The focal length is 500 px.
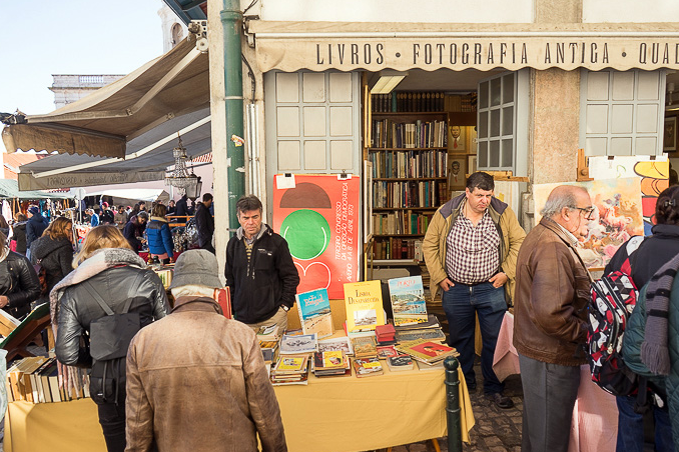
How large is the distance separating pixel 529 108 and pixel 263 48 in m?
2.82

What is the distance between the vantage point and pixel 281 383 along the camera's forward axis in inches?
122

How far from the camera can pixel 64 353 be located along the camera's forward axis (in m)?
2.77

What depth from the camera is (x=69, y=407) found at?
3202 mm

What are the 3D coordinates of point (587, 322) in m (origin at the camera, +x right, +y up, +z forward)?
(1.43, -0.56, 2.91)

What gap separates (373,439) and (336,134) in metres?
3.10

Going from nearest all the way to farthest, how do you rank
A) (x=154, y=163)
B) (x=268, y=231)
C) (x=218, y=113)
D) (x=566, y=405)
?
(x=566, y=405), (x=268, y=231), (x=218, y=113), (x=154, y=163)

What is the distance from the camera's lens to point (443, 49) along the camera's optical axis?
4.82 metres

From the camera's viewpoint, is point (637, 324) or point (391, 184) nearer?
point (637, 324)

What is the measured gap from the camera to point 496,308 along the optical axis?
4.61 meters

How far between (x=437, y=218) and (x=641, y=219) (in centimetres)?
214

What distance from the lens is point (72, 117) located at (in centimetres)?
644

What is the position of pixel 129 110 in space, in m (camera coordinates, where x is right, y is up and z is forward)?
(-2.88, 1.59, 6.90)

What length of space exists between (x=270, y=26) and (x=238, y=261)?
2306mm

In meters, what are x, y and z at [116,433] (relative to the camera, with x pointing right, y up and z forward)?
(-1.26, -1.18, 2.84)

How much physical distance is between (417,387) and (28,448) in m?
2.54

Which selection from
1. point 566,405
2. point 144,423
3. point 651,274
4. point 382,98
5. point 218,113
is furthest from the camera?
point 382,98

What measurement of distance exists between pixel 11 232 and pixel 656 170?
1161 centimetres

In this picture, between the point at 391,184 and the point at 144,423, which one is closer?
the point at 144,423

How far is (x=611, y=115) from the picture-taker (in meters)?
5.38

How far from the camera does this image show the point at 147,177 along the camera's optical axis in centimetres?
1349

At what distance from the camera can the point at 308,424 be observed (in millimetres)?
3141

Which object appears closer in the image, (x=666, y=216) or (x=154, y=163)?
(x=666, y=216)
